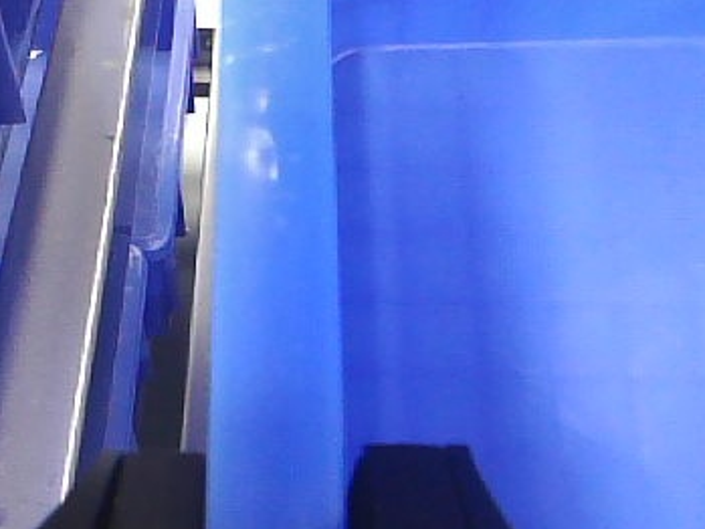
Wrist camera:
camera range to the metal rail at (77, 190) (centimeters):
35.2
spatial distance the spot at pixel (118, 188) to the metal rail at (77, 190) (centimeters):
1.5
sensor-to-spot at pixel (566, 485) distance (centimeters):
27.5
